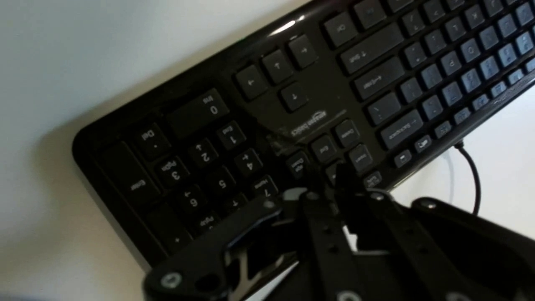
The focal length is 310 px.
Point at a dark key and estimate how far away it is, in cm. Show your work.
Location: (322, 149)
Opposite edges: (318, 139), (330, 159)
Size in pixels = √((330 - 318)² + (159 - 139)²) = 23 px
Actual size ≈ 1.5 cm
Depth = focal length · actual size / size in pixels = 310 · 1.5 / 23 = 20.2 cm
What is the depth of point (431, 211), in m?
0.12
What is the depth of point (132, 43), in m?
0.17
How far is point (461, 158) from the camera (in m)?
0.26
